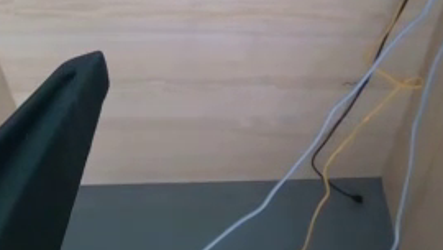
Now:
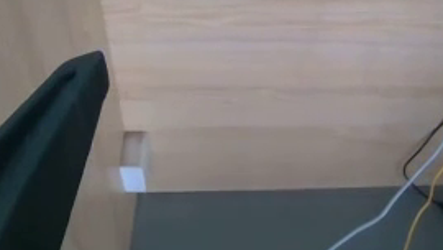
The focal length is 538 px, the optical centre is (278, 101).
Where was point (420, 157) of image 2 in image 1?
[327, 148]
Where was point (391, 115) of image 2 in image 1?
[289, 106]
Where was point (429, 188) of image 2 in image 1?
[343, 180]
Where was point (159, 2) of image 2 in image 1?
out of view
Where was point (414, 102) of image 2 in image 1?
[309, 93]
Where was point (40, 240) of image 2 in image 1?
on the gripper
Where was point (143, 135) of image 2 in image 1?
hidden
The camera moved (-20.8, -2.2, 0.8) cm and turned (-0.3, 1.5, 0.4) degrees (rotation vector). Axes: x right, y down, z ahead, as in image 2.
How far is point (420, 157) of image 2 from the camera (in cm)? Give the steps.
In image 1: (327, 148)
Lens distortion: small
Corrected for the turn = (327, 148) rotated by (0.3, -1.5, -0.4) degrees = (313, 145)
Parallax in x = 313 - 420 = -107 px
Pixels from centre = 313 - 278 = 35 px
Depth = (focal length · move right - pixels from centre · move ahead) / parallax = (538 · (-20.8) - 35 · 0.8) / (-107) = (-11190.4 - 28) / (-107) = -11218.4 / (-107) = 104.8 cm
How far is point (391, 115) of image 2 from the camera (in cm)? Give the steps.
In image 1: (289, 106)
Lens distortion: small
Corrected for the turn = (289, 106) rotated by (0.3, -1.5, -0.4) degrees = (275, 103)
Parallax in x = 275 - 391 = -116 px
Pixels from centre = 275 - 278 = -3 px
Depth = (focal length · move right - pixels from centre · move ahead) / parallax = (538 · (-20.8) - (-3) · 0.8) / (-116) = (-11190.4 - (-2.4)) / (-116) = -11188 / (-116) = 96.4 cm
